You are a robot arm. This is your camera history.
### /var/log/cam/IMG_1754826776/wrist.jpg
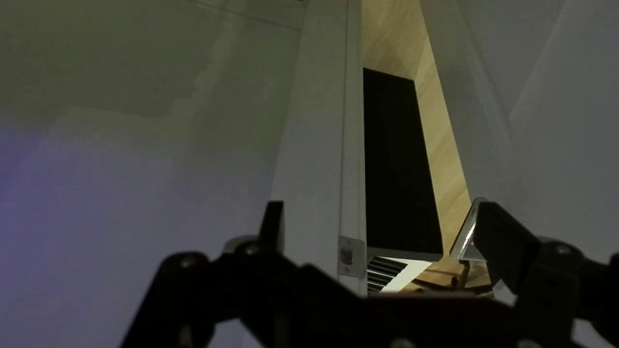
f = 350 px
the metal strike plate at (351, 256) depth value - 18.7 inches
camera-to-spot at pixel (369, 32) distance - 53.3 inches
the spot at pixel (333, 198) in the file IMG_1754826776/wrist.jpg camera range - 20.9 inches
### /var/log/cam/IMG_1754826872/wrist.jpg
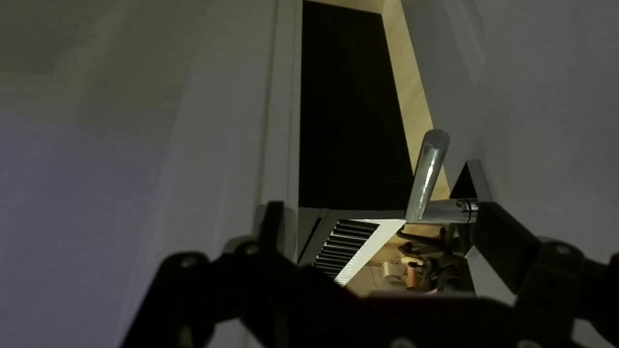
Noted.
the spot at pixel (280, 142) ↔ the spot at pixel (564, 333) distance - 13.7 inches
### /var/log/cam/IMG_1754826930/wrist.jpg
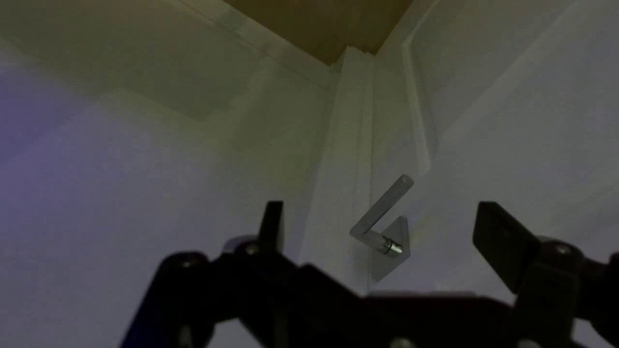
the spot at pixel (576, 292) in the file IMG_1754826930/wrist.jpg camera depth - 3.5 inches
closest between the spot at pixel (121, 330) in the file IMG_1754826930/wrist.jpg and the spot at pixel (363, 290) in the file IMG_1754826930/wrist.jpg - The spot at pixel (121, 330) in the file IMG_1754826930/wrist.jpg
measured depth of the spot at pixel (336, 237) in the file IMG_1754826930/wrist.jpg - 21.9 inches
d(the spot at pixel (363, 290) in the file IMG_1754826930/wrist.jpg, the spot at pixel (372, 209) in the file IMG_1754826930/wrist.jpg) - 5.2 inches
